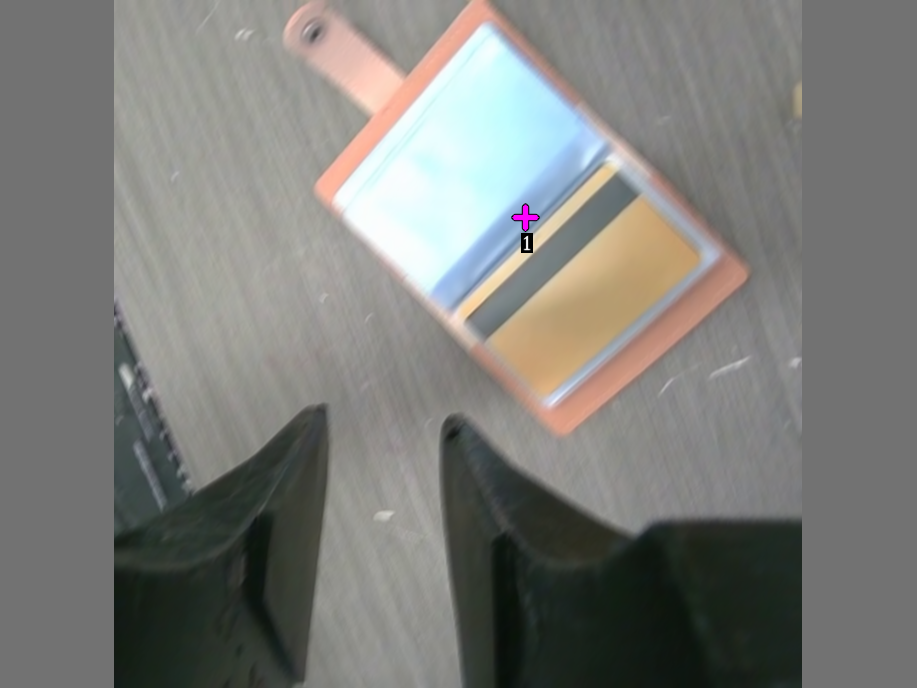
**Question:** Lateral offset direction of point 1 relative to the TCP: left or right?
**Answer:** right

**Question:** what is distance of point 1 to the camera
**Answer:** roughly 25.6 centimetres

